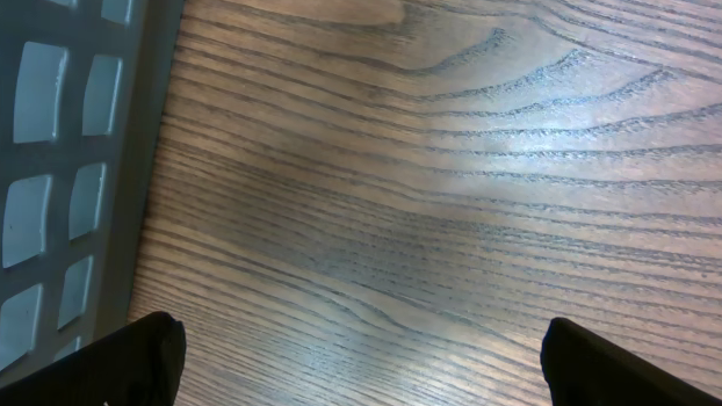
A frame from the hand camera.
I need to know which is nearer the camera, the bare table seen at (450, 165) or the surface at (258, 304). Answer: bare table seen at (450, 165)
Camera distance of the surface at (443, 106) in mm? Just the number. Answer: 155
Kindly provide the distance between the surface at (258, 304) and the bare table seen at (450, 165). (in mm) Just the number. Answer: 114
Going by depth from the camera, is the surface at (521, 19) the nearer one relative to the surface at (179, 115)? True or false? Answer: True.
I want to know how far the surface at (179, 115) is from the surface at (505, 165). (in mm) Just the number. Answer: 146
Is the surface at (337, 226) at less than 390 millimetres from the camera? True or false? Answer: True.
Give me the depth of the surface at (585, 200). (in mm) Just the number. Answer: 154
the surface at (505, 165) further than 70 millimetres from cam
True or false? Answer: True.
